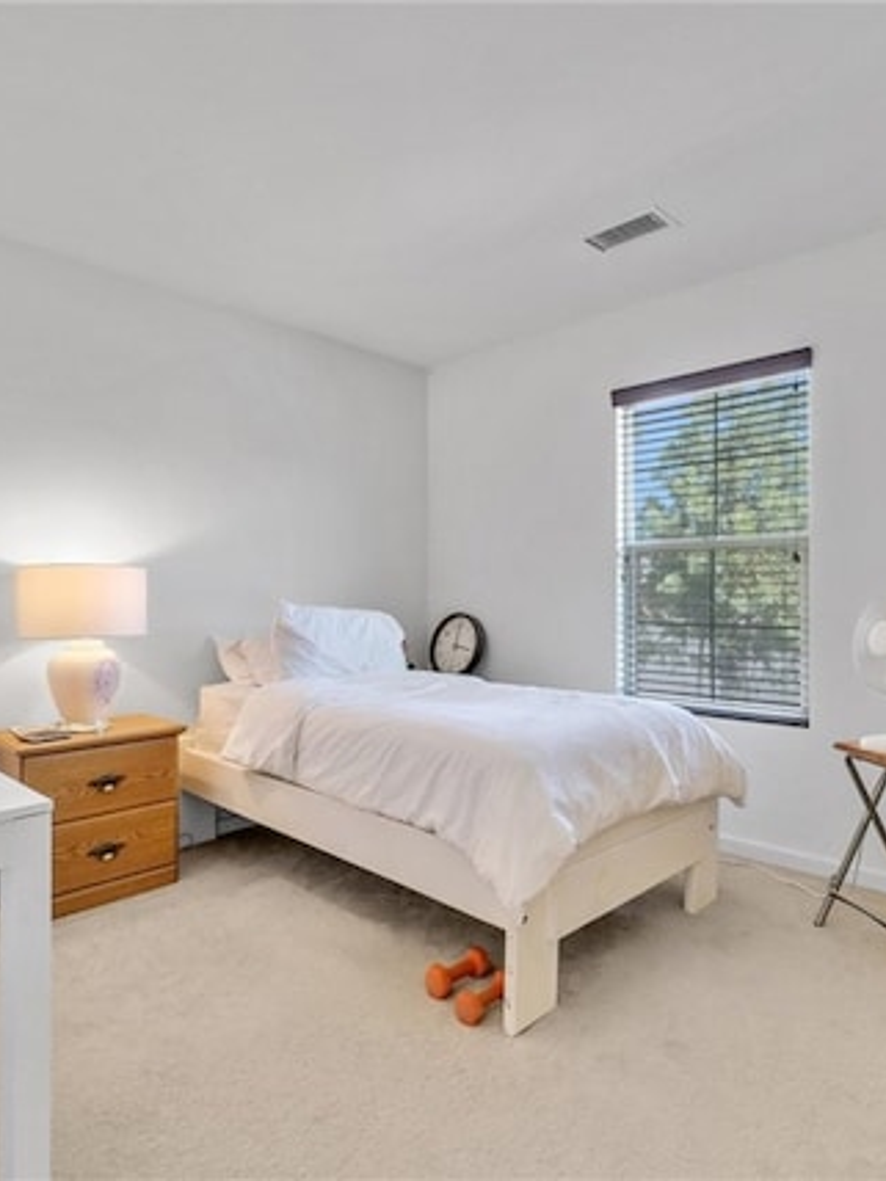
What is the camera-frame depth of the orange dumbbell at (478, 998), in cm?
190.4
